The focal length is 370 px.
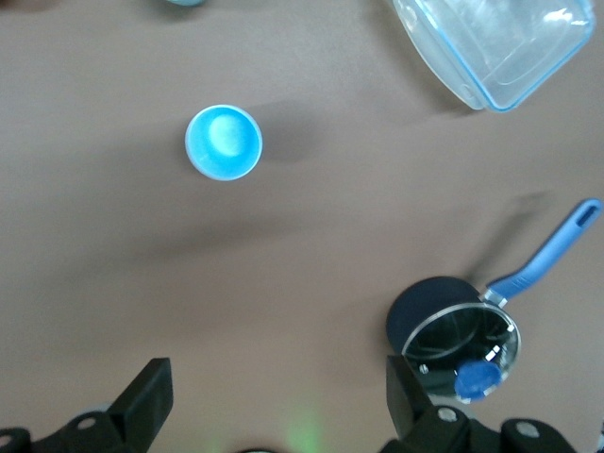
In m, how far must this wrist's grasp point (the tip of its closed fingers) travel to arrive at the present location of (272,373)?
0.460

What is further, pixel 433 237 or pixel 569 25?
pixel 433 237

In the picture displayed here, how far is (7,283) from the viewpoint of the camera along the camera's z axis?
495 mm

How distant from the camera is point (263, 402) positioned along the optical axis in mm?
609

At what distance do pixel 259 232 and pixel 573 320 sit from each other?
0.540 metres

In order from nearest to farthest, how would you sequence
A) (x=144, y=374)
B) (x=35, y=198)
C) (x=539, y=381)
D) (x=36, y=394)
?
1. (x=144, y=374)
2. (x=35, y=198)
3. (x=36, y=394)
4. (x=539, y=381)

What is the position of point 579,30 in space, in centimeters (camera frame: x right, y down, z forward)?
(29.3, -21.0, 38.6)

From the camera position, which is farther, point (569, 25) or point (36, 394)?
point (36, 394)

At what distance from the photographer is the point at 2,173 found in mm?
445

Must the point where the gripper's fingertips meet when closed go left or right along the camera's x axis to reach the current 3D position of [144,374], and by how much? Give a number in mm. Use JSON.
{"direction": "left", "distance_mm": 48}

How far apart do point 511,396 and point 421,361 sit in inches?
9.90

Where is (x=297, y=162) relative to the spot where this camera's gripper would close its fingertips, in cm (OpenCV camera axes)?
(0.2, -14.4, 30.8)

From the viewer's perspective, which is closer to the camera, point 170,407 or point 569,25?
point 170,407

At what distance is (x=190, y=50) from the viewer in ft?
1.366

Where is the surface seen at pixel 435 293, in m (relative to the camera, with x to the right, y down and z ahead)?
(0.186, 0.092, 0.518)

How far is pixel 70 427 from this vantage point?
0.101m

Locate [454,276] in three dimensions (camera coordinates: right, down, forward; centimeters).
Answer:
(22.8, 7.5, 55.4)

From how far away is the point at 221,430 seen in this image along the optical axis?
0.623 meters

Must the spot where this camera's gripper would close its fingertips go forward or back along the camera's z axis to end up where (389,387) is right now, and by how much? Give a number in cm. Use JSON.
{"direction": "back", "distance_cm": 2.1}

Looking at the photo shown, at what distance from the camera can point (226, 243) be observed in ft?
1.649

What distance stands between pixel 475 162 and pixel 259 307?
0.366 metres

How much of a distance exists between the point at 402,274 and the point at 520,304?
21.1 centimetres

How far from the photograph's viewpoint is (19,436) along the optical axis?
0.098 metres

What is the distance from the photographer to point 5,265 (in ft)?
1.595

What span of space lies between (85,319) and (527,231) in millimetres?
659

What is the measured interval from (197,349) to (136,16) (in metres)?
0.451

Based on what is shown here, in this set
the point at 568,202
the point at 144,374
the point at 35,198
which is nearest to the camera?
the point at 144,374
